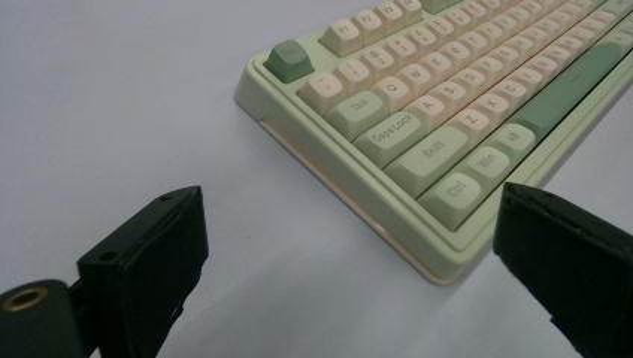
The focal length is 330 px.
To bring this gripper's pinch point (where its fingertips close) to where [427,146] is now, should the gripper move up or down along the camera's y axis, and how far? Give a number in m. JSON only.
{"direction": "up", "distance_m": 0.021}

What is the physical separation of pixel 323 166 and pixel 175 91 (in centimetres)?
11.0

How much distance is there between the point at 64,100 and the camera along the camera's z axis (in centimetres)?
18.7

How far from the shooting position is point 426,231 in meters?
0.12

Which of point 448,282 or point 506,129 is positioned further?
point 506,129

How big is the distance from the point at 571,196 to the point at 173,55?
0.824ft

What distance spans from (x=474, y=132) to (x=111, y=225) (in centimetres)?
16.7

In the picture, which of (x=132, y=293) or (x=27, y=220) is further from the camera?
(x=27, y=220)

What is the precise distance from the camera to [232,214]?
14.8 centimetres

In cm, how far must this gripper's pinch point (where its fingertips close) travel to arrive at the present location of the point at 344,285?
3.9

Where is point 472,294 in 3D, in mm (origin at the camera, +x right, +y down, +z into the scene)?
(63, 47, 130)

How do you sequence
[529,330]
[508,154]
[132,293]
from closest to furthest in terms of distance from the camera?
[132,293] < [529,330] < [508,154]

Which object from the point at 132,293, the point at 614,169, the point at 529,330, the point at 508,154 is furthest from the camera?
the point at 614,169

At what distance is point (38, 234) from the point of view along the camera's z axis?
136 millimetres

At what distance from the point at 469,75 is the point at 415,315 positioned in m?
0.13

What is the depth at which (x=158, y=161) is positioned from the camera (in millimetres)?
164

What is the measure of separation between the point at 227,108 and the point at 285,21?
0.11m

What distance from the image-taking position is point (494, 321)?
0.408 feet

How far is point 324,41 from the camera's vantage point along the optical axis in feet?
0.59

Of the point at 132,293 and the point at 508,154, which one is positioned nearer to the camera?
the point at 132,293

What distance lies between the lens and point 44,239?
0.14 metres

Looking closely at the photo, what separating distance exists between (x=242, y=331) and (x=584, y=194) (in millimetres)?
178

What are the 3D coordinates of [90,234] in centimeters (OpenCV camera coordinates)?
(-9.7, 2.4, 13.8)

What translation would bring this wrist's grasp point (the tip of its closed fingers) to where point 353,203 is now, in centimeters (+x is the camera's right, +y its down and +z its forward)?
(0.7, 0.4, 3.6)

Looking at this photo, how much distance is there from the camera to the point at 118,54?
0.22 metres

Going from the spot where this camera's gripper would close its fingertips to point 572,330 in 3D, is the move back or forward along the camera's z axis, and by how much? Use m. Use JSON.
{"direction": "back", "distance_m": 0.047}

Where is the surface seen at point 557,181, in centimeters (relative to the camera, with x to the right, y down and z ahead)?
(12.7, 0.1, 16.9)
